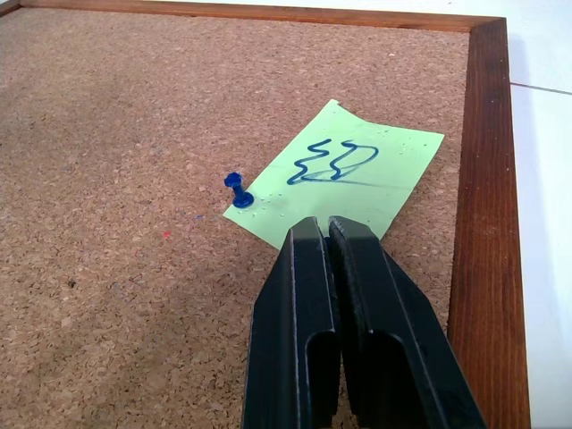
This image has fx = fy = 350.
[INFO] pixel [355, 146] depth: 0.150 metres.
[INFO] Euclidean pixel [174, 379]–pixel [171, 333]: 0.013 metres.
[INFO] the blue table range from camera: No blue table in view.
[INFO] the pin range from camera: 0.127 metres.
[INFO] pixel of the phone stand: Not in this picture.
